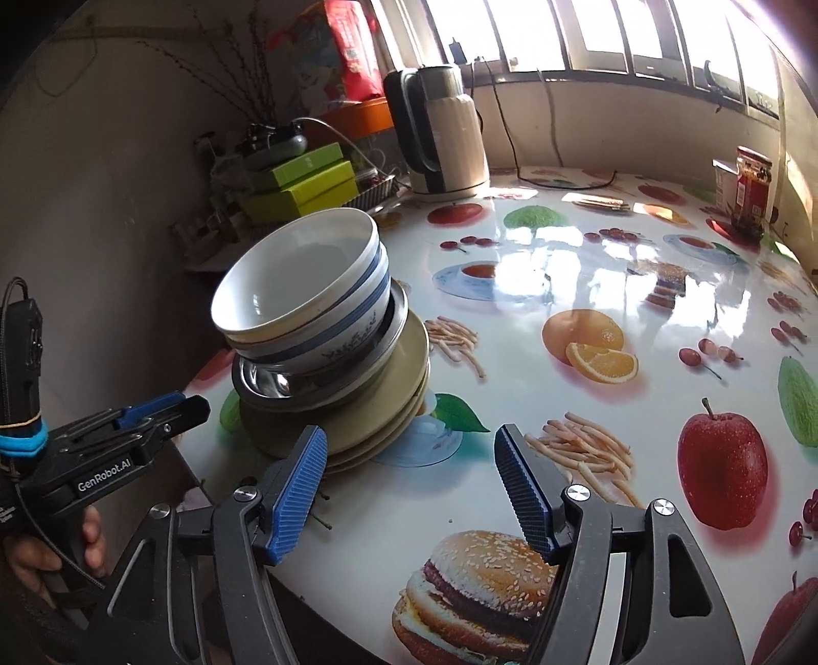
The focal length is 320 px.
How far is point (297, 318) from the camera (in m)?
0.135
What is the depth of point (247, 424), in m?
0.195
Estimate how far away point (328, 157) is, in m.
0.517
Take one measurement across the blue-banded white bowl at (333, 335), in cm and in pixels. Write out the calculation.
Actual span: about 8.0 cm
Edge pixels: (266, 366), (389, 282)
Apparent span = sqrt((389 - 266)^2 + (366 - 282)^2) = 149 px
